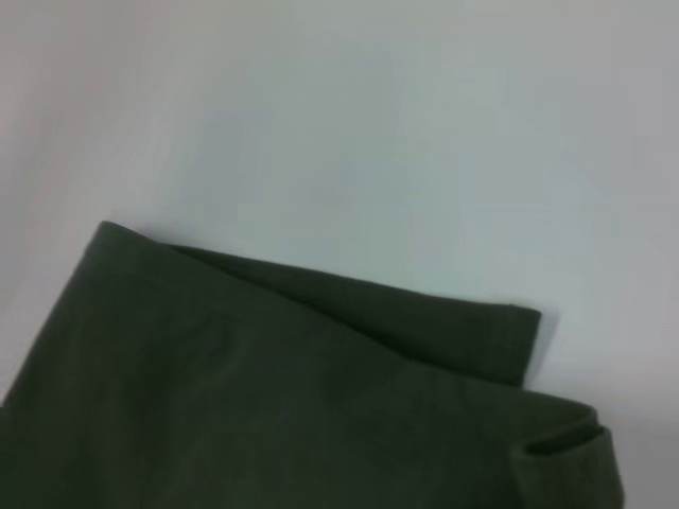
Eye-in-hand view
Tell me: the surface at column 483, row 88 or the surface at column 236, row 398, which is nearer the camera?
surface at column 236, row 398
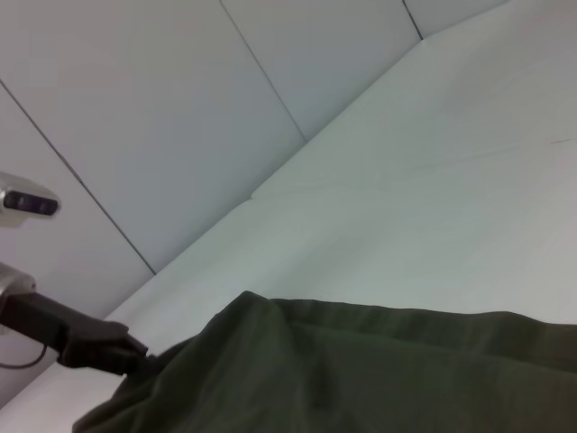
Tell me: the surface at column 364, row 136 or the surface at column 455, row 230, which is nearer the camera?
surface at column 455, row 230
